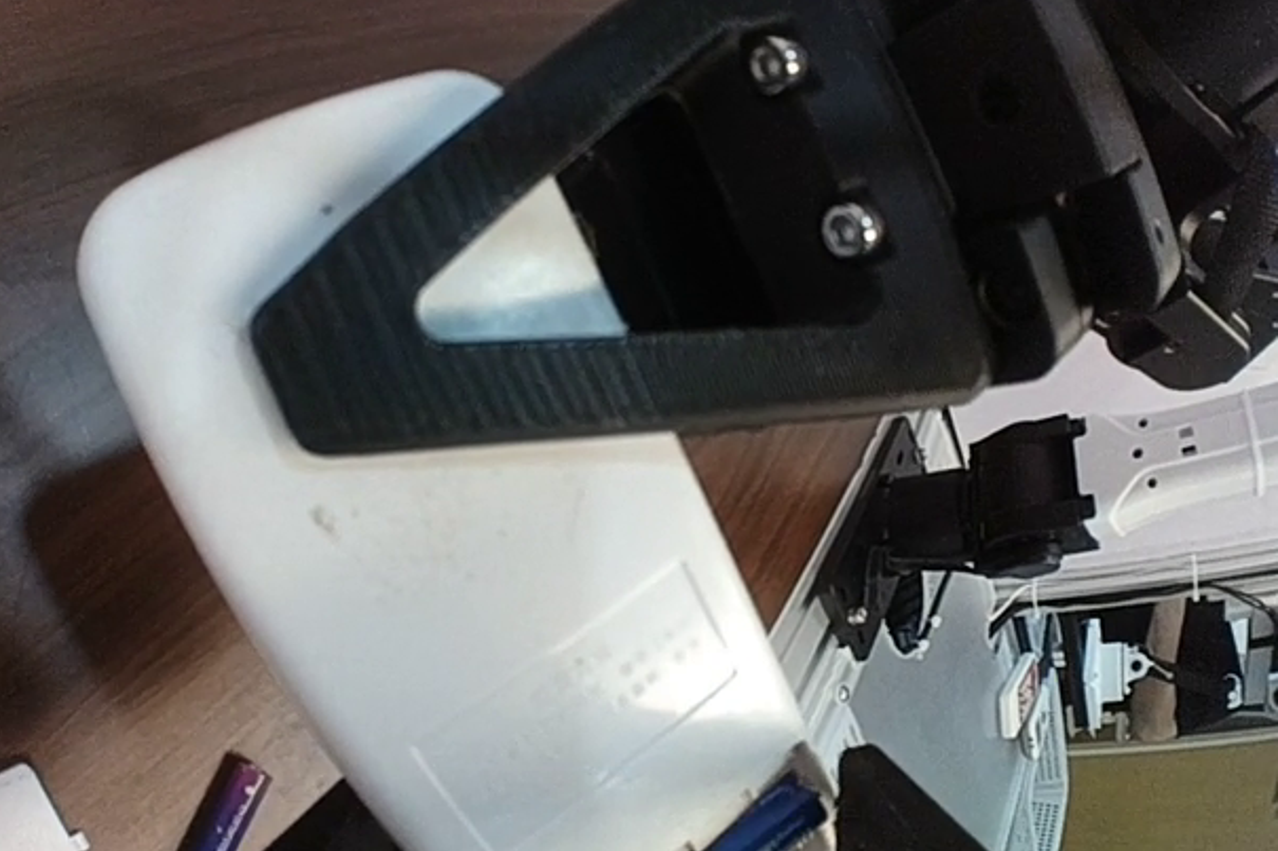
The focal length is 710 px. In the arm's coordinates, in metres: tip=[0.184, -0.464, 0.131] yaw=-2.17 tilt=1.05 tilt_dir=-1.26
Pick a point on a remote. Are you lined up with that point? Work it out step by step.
Remote: pixel (520, 609)
Going straight down, the gripper lands at: (628, 785)
Error right in the image ≈ -0.030 m
Error up in the image ≈ 0.024 m
Image right, in the arm's axes = (cos(yaw), sin(yaw)) = (cos(-2.17), sin(-2.17)) = (-0.564, -0.826)
Image up, in the arm's axes = (-sin(yaw), cos(yaw)) = (0.826, -0.564)
Move = error right × image right + error up × image up = -0.030 × (-0.564, -0.826) + 0.024 × (0.826, -0.564) = (0.037, 0.011) m
Target = tip + move = (0.184, -0.464) + (0.037, 0.011) = (0.221, -0.453) m
Distance to move = √(0.037² + 0.011²) = 0.039 m
Lined up (within 0.02 m)? 0.039 ≥ 0.02, so no
